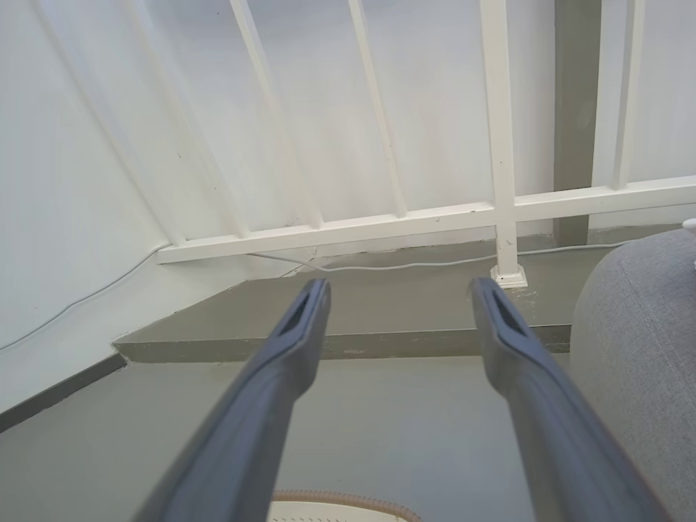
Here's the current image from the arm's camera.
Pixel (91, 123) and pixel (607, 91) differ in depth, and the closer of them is pixel (607, 91).
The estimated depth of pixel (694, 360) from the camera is 9.3 in.
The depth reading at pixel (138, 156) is 34.0 in.
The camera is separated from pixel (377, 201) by 39.8 in.
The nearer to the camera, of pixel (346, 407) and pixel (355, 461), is pixel (355, 461).
